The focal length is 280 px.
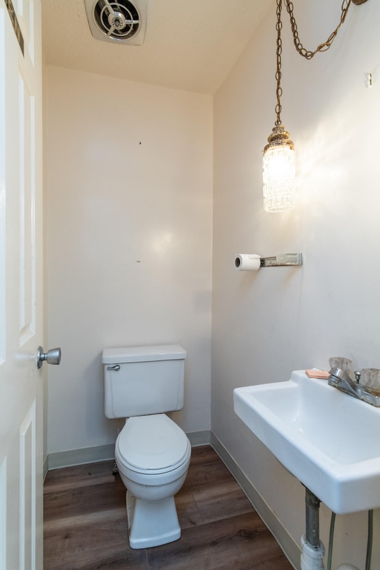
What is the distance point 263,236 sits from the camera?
55.2 inches

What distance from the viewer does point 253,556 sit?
4.00 feet

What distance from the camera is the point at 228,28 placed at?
143cm

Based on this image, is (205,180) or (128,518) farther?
(205,180)

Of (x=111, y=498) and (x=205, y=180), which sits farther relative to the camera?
(x=205, y=180)

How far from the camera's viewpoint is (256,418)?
30.9 inches

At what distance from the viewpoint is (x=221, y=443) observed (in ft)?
6.19

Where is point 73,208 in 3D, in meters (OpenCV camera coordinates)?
(-0.73, -0.48, 1.77)

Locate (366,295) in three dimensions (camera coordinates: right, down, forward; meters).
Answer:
(0.54, 0.03, 0.85)

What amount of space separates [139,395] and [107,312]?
0.57 meters

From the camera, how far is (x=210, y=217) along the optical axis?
203 centimetres

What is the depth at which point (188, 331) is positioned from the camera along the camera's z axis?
200 cm

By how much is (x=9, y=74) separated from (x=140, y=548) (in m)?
1.77

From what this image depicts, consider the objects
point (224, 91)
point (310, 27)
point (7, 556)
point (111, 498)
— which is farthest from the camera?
point (224, 91)

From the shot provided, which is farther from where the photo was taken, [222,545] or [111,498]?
[111,498]

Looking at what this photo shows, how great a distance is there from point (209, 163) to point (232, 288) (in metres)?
0.94

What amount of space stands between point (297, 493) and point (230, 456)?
0.66 metres

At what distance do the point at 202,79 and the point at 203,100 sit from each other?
165 mm

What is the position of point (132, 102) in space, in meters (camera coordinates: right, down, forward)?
(-0.38, -1.21, 1.85)

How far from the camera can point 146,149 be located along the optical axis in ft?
6.18

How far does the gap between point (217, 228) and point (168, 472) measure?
4.71 ft

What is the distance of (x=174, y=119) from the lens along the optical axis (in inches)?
76.0

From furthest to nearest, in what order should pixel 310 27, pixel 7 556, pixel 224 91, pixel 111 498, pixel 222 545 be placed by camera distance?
pixel 224 91
pixel 111 498
pixel 222 545
pixel 310 27
pixel 7 556
